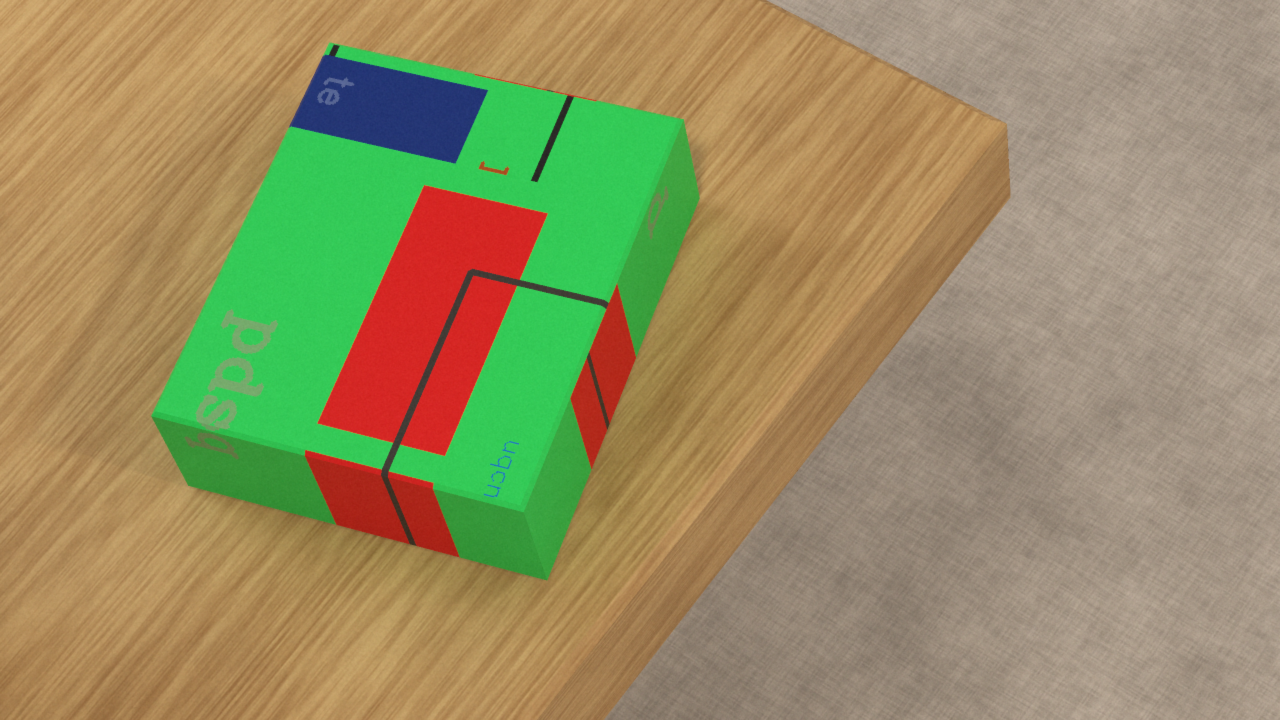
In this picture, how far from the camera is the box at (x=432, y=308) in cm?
56.7

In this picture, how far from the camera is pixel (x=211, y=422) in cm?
56.1

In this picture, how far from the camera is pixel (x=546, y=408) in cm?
55.3

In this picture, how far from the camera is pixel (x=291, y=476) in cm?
56.6

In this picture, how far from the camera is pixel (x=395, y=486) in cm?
55.4

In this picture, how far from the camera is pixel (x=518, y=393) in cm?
55.6

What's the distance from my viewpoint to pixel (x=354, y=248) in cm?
57.6

